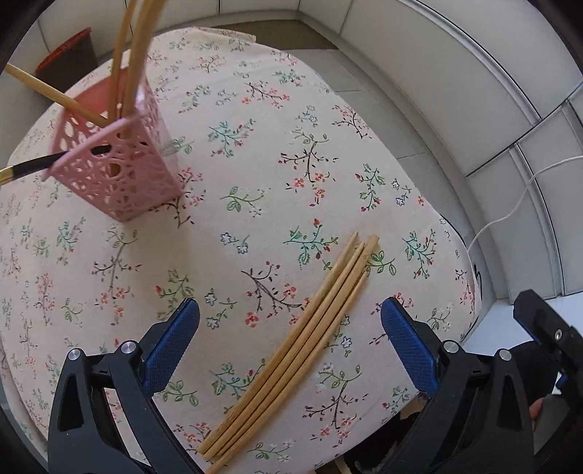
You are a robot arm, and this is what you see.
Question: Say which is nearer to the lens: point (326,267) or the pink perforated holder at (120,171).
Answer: the pink perforated holder at (120,171)

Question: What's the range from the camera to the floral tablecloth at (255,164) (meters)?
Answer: 0.19 m

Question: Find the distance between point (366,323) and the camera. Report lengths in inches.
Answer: 7 in

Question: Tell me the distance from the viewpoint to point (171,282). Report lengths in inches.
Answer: 6 in

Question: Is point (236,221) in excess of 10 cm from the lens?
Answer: yes

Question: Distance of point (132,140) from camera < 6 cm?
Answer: no

